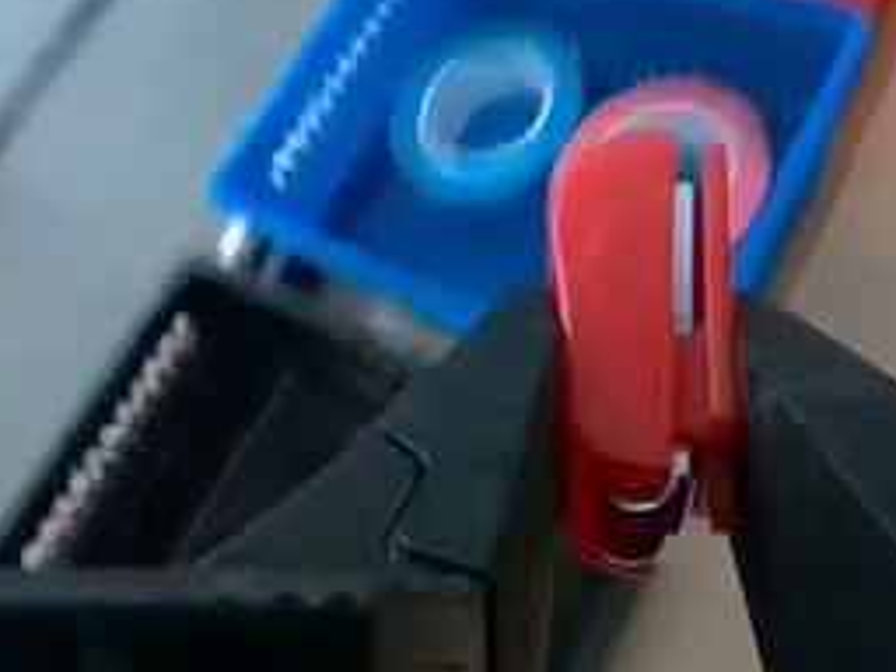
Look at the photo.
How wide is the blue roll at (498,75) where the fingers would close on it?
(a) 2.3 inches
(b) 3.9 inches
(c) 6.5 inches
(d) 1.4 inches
a
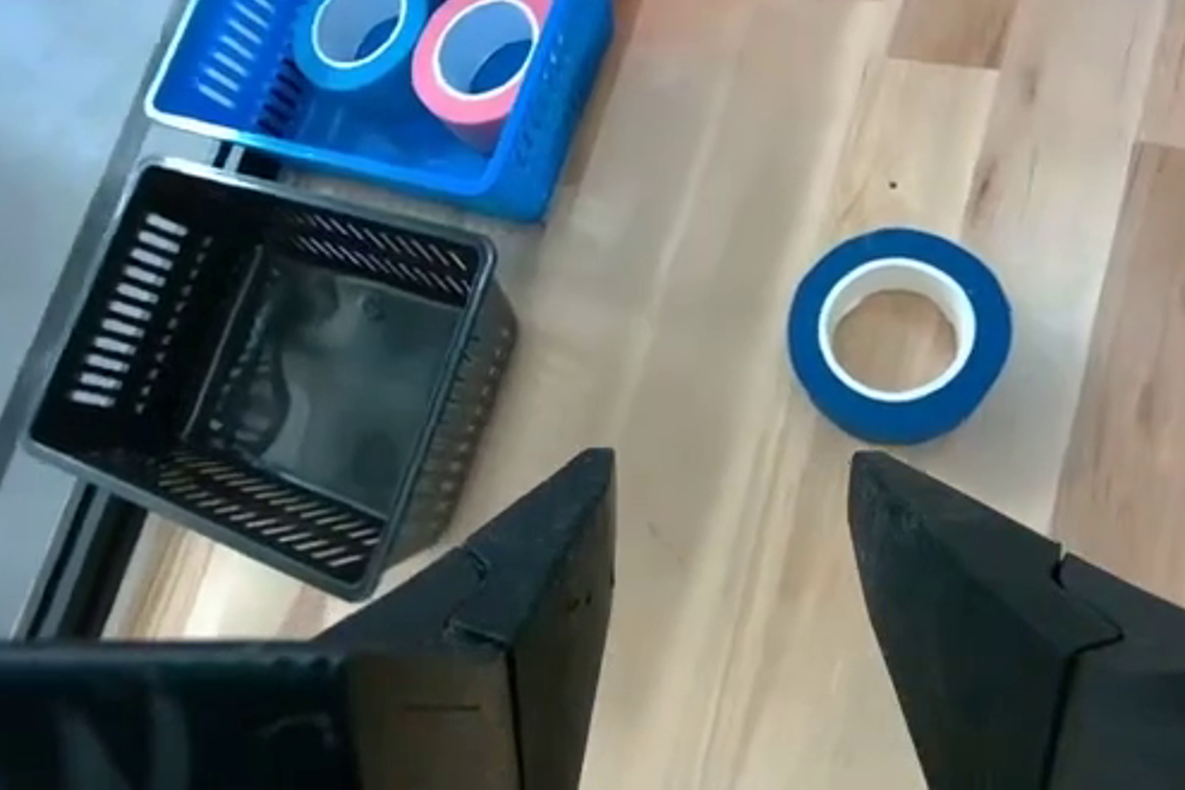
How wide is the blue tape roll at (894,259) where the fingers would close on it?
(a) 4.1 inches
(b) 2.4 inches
b
